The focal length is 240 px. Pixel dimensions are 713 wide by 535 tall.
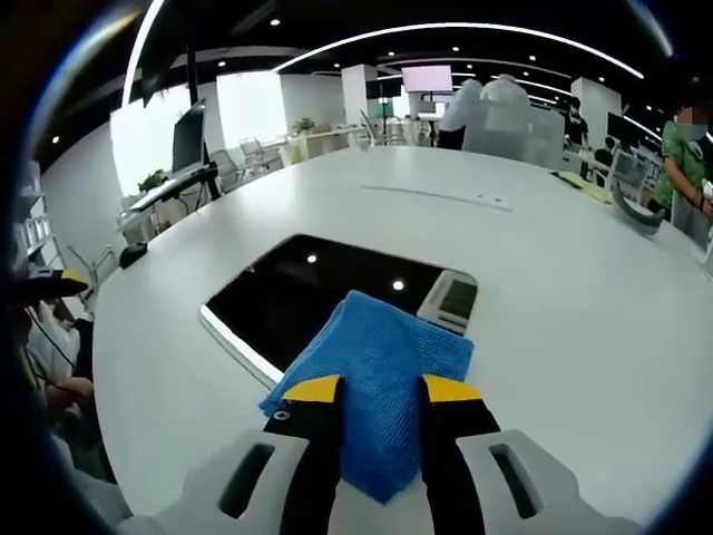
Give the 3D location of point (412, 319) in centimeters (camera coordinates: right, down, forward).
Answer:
(2.8, 2.8, 14.0)

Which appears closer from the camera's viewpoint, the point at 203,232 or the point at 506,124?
the point at 203,232

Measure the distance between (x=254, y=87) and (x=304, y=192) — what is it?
5826 millimetres

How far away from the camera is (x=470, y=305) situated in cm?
17.6

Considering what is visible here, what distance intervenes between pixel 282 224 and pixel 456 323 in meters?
0.298

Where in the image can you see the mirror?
[312, 295]

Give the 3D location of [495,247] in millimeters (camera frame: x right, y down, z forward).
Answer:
(151, -30, 248)

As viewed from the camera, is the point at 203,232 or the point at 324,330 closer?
the point at 324,330

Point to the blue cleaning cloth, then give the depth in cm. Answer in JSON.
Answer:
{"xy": [379, 375], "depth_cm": 11.6}

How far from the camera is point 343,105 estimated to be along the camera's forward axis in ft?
19.037

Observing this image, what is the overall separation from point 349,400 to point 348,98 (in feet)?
23.909

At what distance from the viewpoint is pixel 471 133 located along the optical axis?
852 mm

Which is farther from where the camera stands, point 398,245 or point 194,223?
point 194,223

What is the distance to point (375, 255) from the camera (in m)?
0.245

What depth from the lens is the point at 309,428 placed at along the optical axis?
67 mm

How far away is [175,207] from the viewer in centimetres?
280.9

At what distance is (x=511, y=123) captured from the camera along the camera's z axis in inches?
28.41

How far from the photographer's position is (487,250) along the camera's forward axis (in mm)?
245

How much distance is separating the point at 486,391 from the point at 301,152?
4.532 metres
